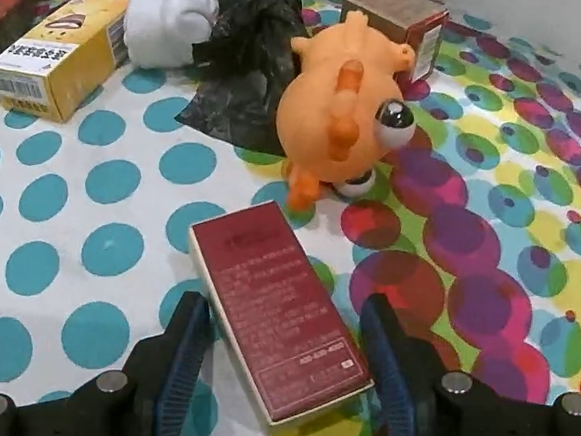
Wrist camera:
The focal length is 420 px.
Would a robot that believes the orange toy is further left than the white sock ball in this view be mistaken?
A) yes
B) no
A) yes
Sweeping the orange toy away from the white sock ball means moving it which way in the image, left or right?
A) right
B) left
A) right
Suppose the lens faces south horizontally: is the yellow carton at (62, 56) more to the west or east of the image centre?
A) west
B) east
B) east
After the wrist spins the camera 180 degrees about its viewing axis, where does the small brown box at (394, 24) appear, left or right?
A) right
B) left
B) left
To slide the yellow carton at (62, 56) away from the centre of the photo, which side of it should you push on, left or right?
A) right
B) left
A) right
